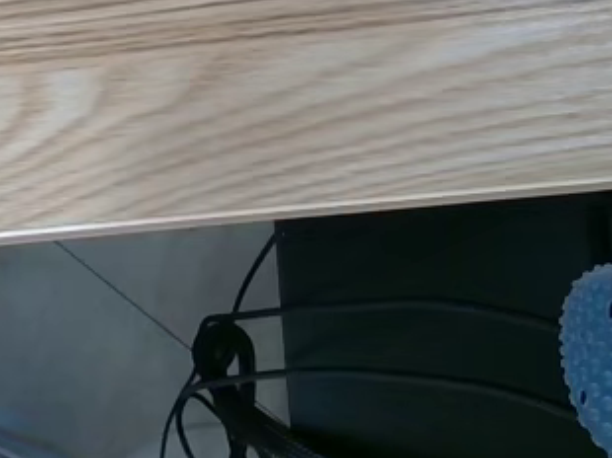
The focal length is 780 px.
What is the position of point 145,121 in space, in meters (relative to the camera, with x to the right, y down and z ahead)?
(-0.034, -0.023, 0.162)

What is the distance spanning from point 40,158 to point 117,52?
0.028 metres

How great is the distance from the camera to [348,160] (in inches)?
6.44

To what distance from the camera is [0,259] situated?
2.964ft

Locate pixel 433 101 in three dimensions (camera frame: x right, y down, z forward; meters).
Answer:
(0.025, -0.026, 0.166)

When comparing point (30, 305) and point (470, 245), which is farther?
point (30, 305)

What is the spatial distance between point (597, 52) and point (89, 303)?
812 mm

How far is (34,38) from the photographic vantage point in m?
0.162

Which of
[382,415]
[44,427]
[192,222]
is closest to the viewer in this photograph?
[192,222]

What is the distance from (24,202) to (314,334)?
9.94 inches

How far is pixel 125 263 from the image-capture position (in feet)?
2.986

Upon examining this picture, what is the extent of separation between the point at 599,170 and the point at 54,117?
0.113 m

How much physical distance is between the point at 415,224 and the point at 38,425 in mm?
663

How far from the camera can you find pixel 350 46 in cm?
16.6

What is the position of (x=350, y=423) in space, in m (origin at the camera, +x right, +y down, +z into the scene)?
(0.022, 0.098, 0.394)

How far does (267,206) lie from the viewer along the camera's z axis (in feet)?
0.532

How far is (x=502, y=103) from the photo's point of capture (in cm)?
16.6

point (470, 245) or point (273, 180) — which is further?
point (470, 245)

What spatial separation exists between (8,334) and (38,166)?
0.810 m

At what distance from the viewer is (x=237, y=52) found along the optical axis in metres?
0.164

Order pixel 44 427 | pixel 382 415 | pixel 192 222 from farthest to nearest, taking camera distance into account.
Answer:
pixel 44 427 > pixel 382 415 > pixel 192 222

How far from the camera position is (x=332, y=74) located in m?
0.165
